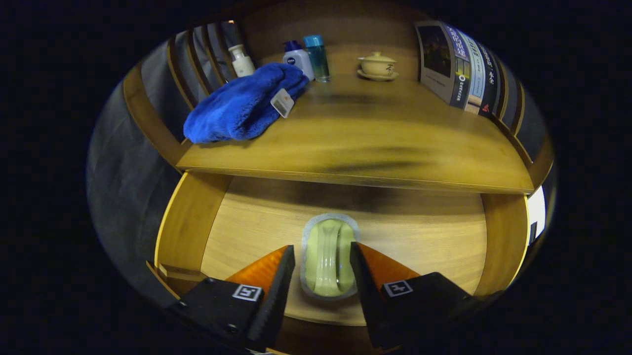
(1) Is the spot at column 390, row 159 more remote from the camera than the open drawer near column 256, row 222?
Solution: no
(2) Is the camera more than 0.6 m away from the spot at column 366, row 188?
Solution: no
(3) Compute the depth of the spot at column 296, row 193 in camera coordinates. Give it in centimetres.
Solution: Roughly 25.7 cm from the viewpoint.
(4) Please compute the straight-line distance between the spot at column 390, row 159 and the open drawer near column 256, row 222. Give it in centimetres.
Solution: Somewhere around 22.0 cm.
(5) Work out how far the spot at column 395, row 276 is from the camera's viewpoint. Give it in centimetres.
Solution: Close to 7.5 cm.
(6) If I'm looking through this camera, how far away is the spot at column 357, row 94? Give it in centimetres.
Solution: Around 21.9 cm.
